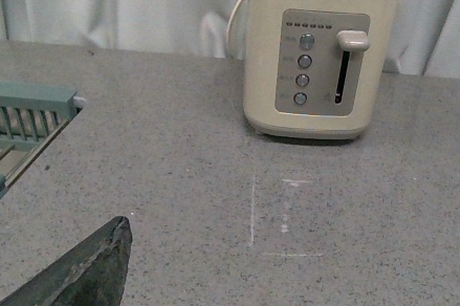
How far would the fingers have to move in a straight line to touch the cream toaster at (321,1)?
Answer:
34.2 centimetres.
